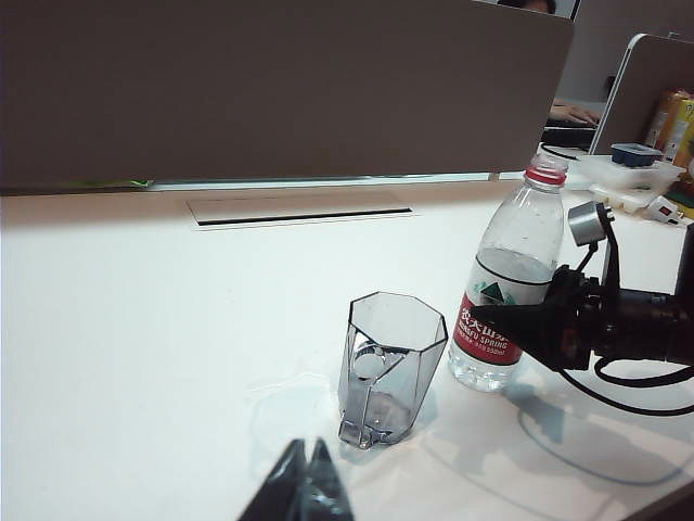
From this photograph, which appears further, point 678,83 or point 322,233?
point 678,83

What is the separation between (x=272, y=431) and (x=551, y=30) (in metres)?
0.95

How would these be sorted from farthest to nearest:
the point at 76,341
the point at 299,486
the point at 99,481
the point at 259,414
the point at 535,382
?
1. the point at 535,382
2. the point at 76,341
3. the point at 259,414
4. the point at 99,481
5. the point at 299,486

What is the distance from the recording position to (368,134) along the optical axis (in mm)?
935

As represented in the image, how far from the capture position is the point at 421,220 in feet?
2.86

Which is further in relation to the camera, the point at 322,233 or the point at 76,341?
the point at 322,233

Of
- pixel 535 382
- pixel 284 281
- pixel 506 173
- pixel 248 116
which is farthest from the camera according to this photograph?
pixel 506 173

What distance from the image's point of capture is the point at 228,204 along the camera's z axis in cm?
82.2

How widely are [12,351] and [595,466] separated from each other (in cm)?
52.9

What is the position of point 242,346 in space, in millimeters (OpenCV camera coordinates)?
(-116, 86, 500)

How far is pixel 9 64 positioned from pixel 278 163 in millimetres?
407

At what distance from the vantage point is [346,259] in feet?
2.30

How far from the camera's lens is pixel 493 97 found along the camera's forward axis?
101.1 centimetres

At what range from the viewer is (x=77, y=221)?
0.69 meters

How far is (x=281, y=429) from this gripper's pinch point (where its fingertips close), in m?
0.34

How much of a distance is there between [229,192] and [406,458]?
60.4 centimetres

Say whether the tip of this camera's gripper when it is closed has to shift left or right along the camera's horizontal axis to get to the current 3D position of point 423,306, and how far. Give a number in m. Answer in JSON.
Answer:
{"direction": "right", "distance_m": 0.066}

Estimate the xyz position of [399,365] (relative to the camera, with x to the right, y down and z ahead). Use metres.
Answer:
(0.031, 0.075, 0.355)

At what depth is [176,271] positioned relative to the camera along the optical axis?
613 mm

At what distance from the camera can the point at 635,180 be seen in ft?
3.52

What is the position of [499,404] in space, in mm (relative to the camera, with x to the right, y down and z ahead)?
(138, 137, 475)

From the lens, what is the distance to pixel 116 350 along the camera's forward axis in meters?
0.47

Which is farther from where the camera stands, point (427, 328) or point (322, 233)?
point (322, 233)

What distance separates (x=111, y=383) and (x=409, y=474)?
0.27 metres

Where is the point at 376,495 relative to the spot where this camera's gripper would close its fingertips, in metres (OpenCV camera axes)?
(0.025, 0.137, 0.275)

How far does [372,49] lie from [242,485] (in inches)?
28.42

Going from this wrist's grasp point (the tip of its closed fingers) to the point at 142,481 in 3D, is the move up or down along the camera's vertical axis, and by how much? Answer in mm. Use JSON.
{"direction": "down", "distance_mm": 119}
